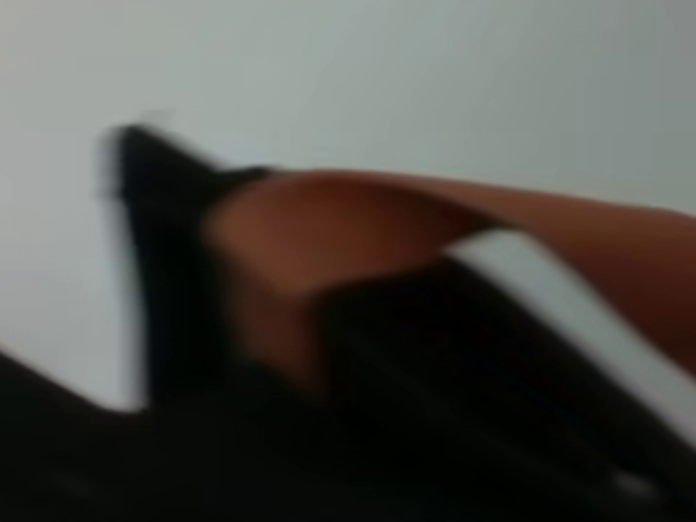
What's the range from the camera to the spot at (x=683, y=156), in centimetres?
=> about 46.0 centimetres
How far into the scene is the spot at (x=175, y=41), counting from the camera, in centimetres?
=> about 61.2 centimetres
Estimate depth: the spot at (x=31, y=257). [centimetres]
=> about 57.5 centimetres
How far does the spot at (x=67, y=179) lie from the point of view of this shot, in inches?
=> about 23.4 inches
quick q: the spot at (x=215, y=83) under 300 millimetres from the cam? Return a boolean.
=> false
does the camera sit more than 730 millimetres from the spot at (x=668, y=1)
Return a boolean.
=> false
